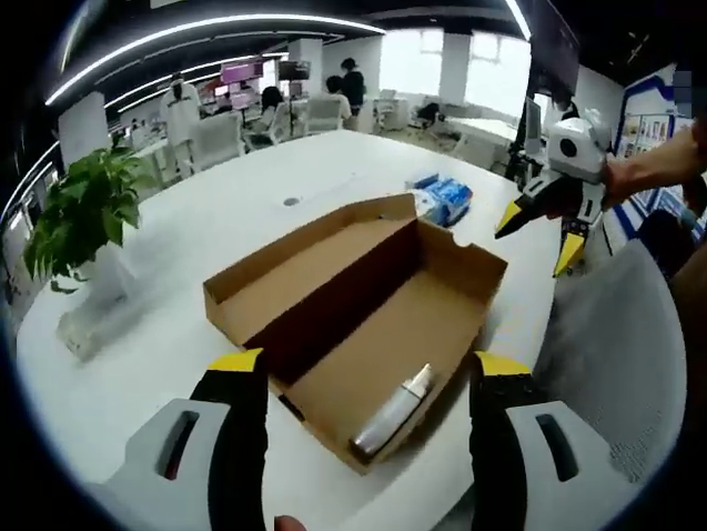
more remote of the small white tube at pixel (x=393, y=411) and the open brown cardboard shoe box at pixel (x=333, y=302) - the open brown cardboard shoe box
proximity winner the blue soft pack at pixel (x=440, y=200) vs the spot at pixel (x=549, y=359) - the spot at pixel (x=549, y=359)
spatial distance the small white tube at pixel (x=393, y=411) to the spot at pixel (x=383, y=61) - 251.6 inches
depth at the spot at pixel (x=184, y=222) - 20.1 inches
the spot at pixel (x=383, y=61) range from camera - 161.3 inches
